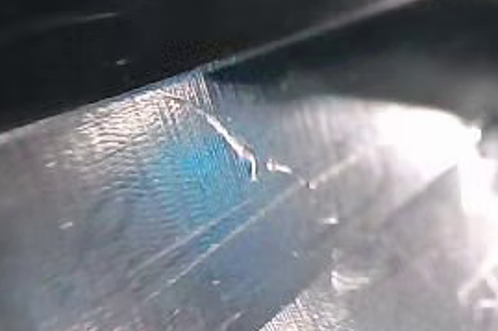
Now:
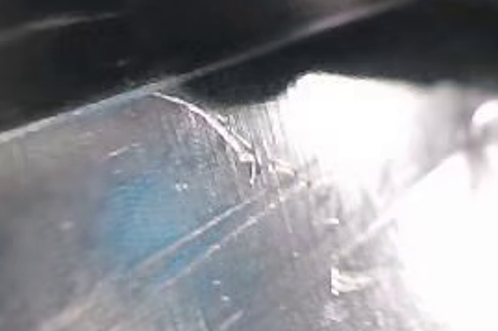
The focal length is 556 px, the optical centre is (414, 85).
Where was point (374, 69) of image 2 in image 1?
moved
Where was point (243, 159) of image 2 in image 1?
moved
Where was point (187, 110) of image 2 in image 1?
moved
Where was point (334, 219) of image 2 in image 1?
moved
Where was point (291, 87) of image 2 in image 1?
moved
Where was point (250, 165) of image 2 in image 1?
moved
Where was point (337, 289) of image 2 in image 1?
moved
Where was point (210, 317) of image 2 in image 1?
moved
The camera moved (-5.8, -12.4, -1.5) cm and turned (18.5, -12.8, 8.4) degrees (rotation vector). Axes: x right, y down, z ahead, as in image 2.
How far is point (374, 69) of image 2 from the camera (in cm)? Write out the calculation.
Same point in image 1: it moved, so can't triangulate
Estimated depth: about 9.2 cm
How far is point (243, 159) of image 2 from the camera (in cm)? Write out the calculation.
Same point in image 1: it moved, so can't triangulate
Estimated depth: about 7.6 cm
